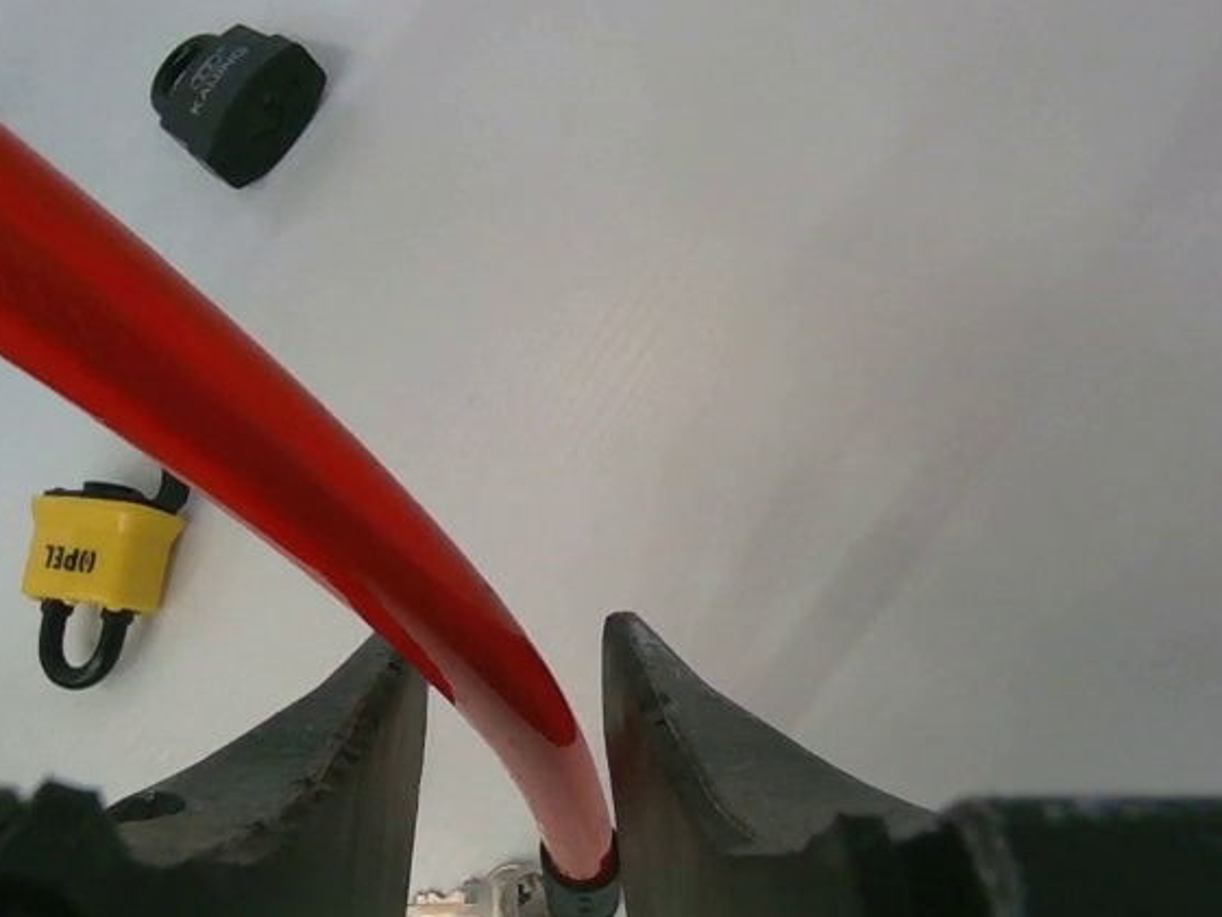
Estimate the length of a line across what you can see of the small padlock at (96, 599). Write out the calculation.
Physical size ≈ 6.6 cm
Edges: (85, 686), (112, 485)
Size in pixels = √((112 − 85)² + (686 − 485)²) = 203 px
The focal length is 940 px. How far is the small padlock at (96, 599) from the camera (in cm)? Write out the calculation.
Distance = focal length × physical size / size in pixels = 940 × 6.6 / 203 = 30.6 cm
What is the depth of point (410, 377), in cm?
30.0
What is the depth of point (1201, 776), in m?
0.184
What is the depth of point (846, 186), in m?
0.257
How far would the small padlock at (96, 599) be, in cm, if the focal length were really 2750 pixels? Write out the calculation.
Distance = focal length × physical size / size in pixels = 2750 × 6.6 / 203 = 89.4 cm
